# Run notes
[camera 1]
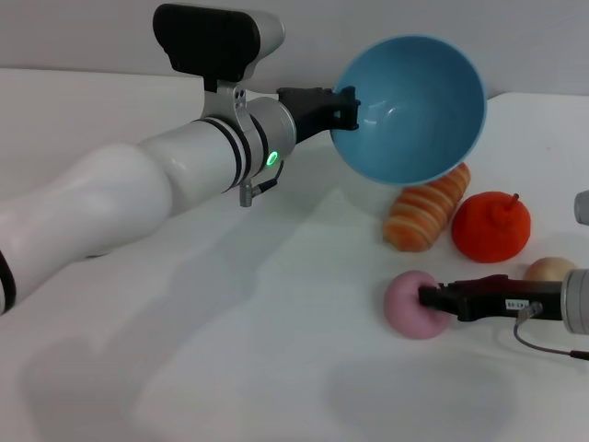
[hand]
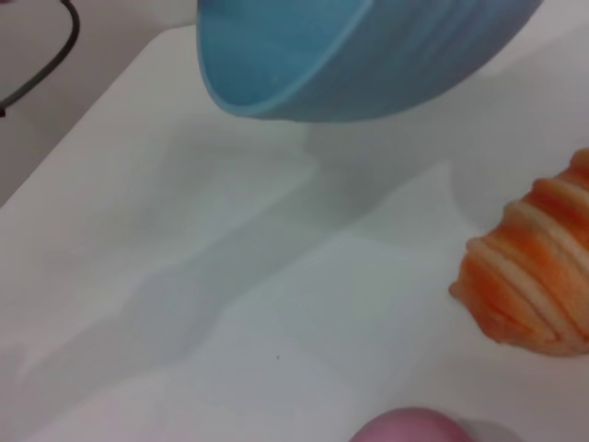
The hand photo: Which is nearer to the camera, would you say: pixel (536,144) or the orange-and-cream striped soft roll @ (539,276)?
The orange-and-cream striped soft roll @ (539,276).
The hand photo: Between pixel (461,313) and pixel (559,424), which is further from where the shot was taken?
Pixel (461,313).
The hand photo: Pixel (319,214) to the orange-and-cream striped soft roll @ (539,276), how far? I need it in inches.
About 6.3 in.
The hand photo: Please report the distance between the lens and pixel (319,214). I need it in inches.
About 13.5 in.
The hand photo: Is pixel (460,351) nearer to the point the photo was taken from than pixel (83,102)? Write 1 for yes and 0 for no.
1
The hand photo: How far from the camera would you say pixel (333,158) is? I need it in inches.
About 14.5 in.
